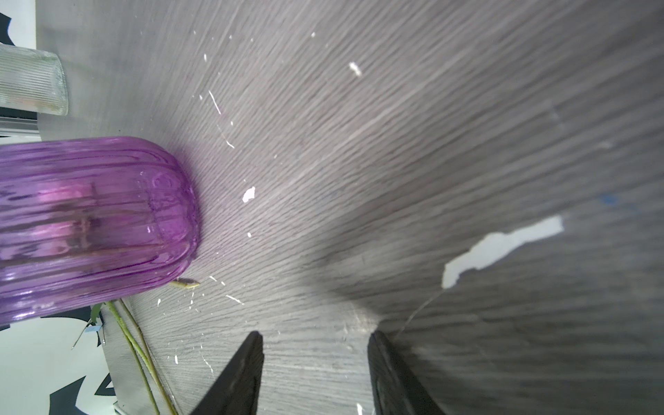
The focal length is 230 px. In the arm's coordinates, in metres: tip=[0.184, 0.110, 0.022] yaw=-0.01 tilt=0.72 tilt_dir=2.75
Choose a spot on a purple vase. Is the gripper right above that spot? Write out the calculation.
Purple vase: at (100, 218)
Spot straight below the gripper: (338, 320)
Gap right in the image ≈ -0.127 m
Gap up in the image ≈ 0.036 m
Image right, in the arm's axes = (cos(yaw), sin(yaw)) = (cos(-0.01), sin(-0.01)) = (1.000, -0.010)
Image up, in the arm's axes = (-sin(yaw), cos(yaw)) = (0.010, 1.000)
Move = gap right · image right + gap up · image up = -0.127 · (1.000, -0.010) + 0.036 · (0.010, 1.000) = (-0.127, 0.037) m
Goal = tip + move = (0.184, 0.110) + (-0.127, 0.037) = (0.057, 0.147) m
Distance to move = √((-0.127)² + 0.037²) = 0.132 m
Lined up (within 0.02 m)? 0.132 ≥ 0.02, so no
